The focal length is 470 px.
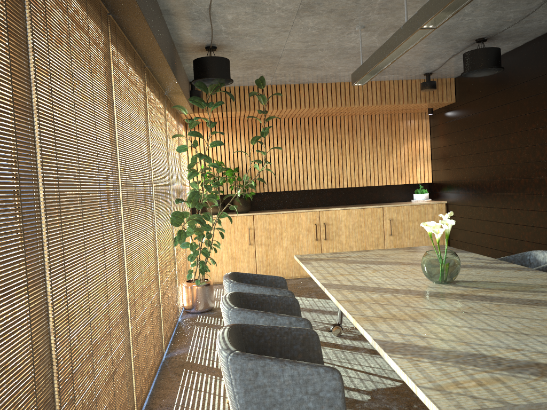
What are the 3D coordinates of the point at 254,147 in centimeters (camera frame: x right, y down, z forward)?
(-37, -113, 931)

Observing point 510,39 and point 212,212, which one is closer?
point 510,39

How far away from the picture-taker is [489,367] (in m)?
2.02

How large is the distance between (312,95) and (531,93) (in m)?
3.38

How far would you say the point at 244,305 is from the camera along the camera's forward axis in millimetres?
3806

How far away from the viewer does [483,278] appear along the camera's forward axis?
3751mm

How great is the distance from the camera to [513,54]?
264 inches

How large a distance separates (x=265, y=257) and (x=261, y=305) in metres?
4.96

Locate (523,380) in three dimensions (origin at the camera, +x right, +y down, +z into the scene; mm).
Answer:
(987, 696, 1873)

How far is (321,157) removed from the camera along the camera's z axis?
30.9 ft

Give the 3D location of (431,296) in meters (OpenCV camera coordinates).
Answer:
(1.10, 0.63, 3.29)

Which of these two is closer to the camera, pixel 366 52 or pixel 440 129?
pixel 366 52

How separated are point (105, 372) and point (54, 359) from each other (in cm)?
81

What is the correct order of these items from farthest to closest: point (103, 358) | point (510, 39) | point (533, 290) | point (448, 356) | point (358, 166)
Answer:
1. point (358, 166)
2. point (510, 39)
3. point (533, 290)
4. point (103, 358)
5. point (448, 356)

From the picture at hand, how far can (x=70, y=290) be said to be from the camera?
2.33m

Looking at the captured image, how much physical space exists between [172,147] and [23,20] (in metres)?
4.97

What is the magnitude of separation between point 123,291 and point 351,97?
601 cm

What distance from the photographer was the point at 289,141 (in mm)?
9409

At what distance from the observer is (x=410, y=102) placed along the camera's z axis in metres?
8.38

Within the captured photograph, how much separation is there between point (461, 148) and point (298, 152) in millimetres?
3000

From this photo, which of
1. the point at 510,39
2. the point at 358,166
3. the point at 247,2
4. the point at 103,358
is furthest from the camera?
the point at 358,166

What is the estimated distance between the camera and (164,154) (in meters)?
5.97

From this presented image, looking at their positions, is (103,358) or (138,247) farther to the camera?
(138,247)
